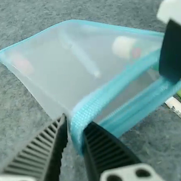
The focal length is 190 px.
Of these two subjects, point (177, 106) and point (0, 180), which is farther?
point (177, 106)

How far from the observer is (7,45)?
10.73 inches

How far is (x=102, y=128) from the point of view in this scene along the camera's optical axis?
0.110 meters

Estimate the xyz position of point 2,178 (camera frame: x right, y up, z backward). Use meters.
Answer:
(-0.034, -0.034, -0.071)

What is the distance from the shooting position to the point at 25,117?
0.214 metres

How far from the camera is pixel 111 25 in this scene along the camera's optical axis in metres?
0.270

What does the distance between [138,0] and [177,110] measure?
0.583 ft

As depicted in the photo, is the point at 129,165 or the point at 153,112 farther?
the point at 153,112

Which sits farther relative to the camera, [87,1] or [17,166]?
[87,1]

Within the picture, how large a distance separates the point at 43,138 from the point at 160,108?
0.462ft

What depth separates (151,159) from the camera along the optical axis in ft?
0.587

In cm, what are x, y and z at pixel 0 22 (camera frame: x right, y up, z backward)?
(-14.4, 10.9, -29.7)

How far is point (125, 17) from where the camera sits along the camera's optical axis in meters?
0.270

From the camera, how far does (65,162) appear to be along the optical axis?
0.187 m

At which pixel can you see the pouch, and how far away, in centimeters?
[52, 74], 22.3 centimeters

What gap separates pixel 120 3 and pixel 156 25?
68 mm

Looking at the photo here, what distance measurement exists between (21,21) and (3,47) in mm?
54

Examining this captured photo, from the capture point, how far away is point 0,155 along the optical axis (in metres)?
0.199
